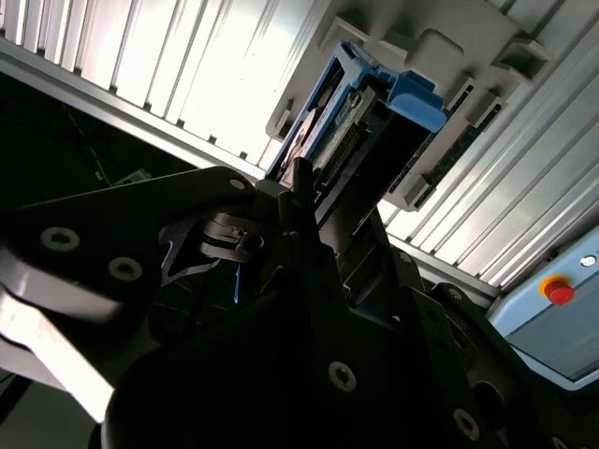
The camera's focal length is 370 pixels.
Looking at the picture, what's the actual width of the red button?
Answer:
3.1 cm.
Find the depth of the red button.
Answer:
45.6 cm.
